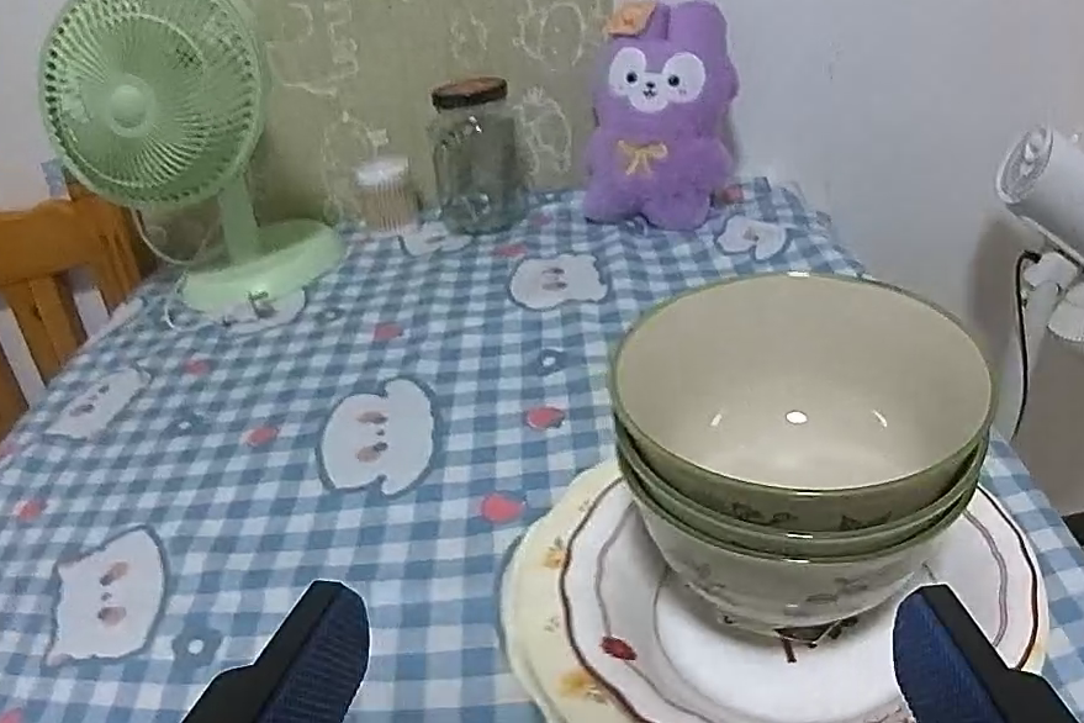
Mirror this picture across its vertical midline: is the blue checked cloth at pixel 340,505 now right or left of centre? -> right
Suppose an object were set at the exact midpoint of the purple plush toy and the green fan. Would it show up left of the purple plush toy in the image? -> yes
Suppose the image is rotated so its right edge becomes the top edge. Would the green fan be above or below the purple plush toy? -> below
